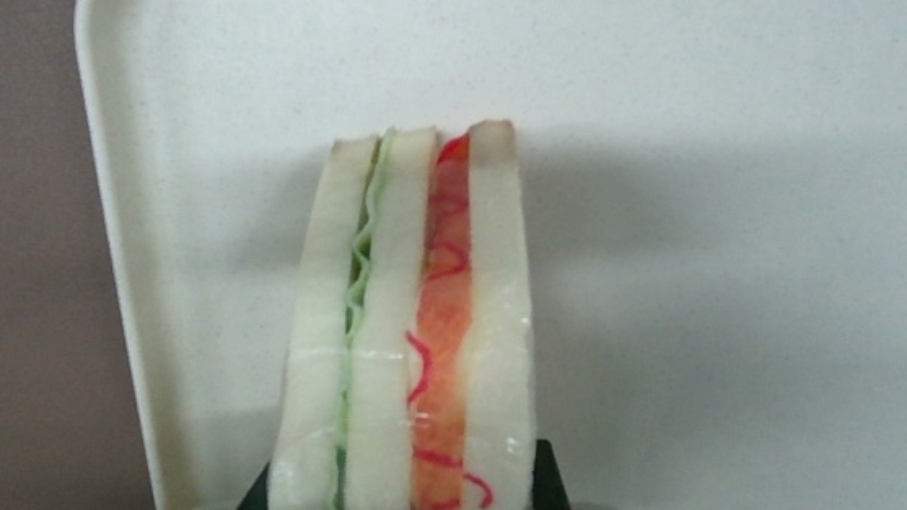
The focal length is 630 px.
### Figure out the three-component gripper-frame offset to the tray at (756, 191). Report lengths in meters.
right: 0.093 meters, then up: 0.070 meters, then forward: 0.022 meters

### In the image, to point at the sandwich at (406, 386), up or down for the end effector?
up

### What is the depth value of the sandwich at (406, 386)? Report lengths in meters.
approximately 0.116 meters

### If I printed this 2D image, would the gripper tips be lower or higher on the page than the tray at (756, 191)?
lower

